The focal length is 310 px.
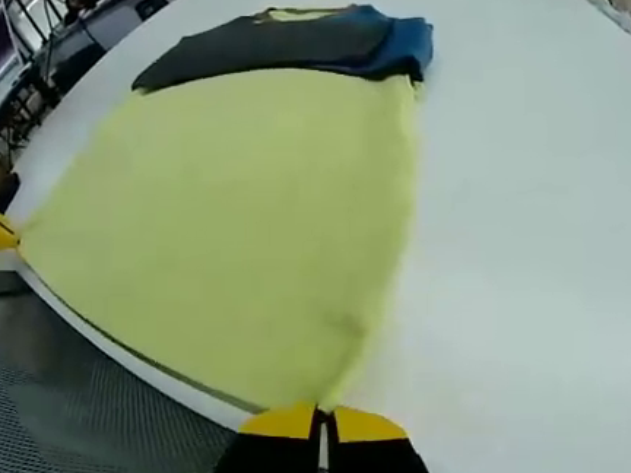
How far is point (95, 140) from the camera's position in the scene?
299 mm

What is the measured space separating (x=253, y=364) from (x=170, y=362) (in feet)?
0.18

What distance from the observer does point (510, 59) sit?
24.5 cm

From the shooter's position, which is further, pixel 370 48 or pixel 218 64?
pixel 218 64

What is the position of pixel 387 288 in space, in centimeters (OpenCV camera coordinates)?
(3.8, 2.7, 15.6)

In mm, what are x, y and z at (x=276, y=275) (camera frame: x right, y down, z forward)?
(-22, 22, 170)

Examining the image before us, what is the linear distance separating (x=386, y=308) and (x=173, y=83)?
13.38 inches

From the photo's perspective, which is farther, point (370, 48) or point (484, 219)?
point (370, 48)

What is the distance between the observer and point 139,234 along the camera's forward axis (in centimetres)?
20.7

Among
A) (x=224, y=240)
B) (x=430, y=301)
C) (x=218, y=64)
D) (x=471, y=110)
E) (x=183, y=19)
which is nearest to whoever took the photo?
(x=430, y=301)

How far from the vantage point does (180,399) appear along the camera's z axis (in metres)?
0.15

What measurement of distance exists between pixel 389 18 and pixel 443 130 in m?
0.20

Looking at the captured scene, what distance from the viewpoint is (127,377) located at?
15.8 centimetres

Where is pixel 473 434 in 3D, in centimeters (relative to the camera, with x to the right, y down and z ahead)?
(7.9, 9.5, 11.4)

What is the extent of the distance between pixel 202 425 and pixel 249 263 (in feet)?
0.32

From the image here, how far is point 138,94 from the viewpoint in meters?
0.32

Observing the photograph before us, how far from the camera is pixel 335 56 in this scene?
0.26 metres

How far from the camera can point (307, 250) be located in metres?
0.17

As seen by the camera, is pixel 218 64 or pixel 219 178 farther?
pixel 218 64

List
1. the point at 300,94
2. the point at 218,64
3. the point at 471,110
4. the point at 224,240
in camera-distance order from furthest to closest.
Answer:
the point at 218,64, the point at 300,94, the point at 471,110, the point at 224,240

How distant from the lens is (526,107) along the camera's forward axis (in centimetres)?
20.7

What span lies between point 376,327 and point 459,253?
0.06m

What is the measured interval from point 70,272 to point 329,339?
9.17 inches
